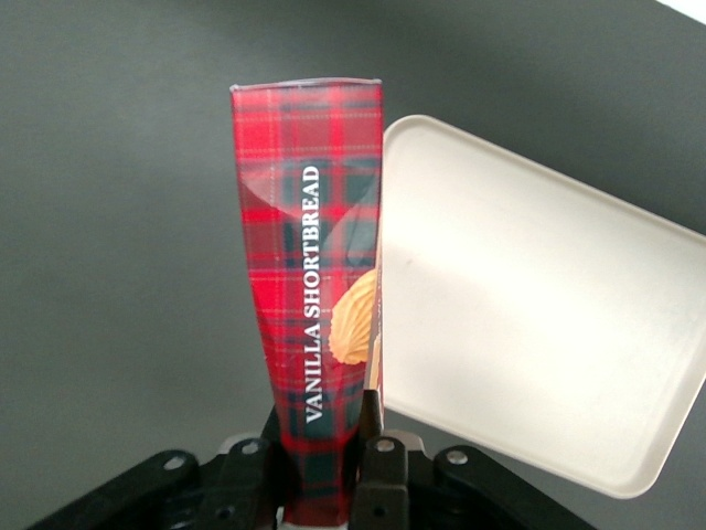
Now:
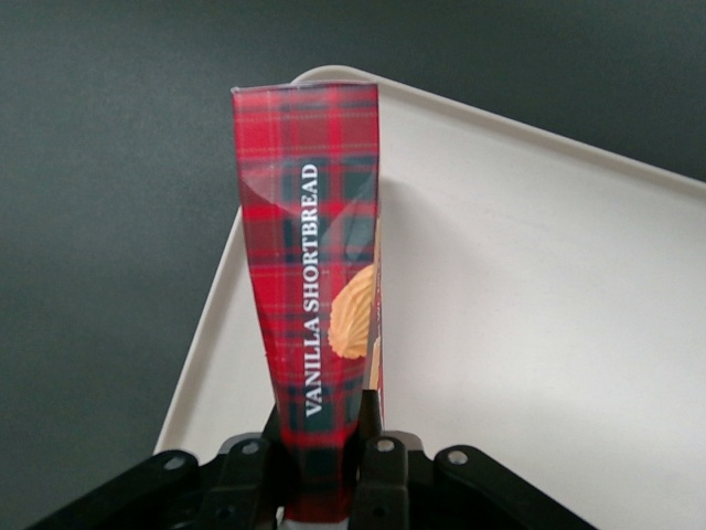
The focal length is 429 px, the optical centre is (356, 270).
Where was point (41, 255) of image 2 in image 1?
[226, 218]
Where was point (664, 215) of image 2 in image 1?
[601, 221]
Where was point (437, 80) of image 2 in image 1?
[475, 127]
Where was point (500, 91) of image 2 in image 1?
[513, 137]
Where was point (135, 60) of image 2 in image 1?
hidden
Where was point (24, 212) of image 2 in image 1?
[216, 191]
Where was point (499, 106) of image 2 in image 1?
[511, 147]
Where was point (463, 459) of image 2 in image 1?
on the gripper
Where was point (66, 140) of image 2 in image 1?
hidden
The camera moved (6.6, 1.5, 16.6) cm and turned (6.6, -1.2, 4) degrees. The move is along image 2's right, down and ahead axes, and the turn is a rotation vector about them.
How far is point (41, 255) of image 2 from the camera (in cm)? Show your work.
In image 1: (226, 218)
Lens distortion: small
Without the rotation = (226, 218) rotated by (-6.6, 1.2, -4) degrees = (235, 277)
Shift in x = 235 - 41 = 194 px
Pixels from centre = 235 - 356 = -121 px
Depth = (focal length * move right - pixels from centre * move ahead) / shift = (429 * 6.6 - (-121) * 16.6) / 194 = (2831.4 - (-2008.6)) / 194 = 4840 / 194 = 24.9 cm
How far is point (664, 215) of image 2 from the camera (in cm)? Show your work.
In image 1: (601, 221)
Lens distortion: small
Without the rotation = (601, 221) rotated by (-6.6, 1.2, -4) degrees = (609, 253)
Shift in x = 609 - 664 = -55 px
Pixels from centre = 609 - 356 = 253 px
Depth = (focal length * move right - pixels from centre * move ahead) / shift = (429 * 6.6 - 253 * 16.6) / (-55) = (2831.4 - 4199.8) / (-55) = -1368.4 / (-55) = 24.9 cm
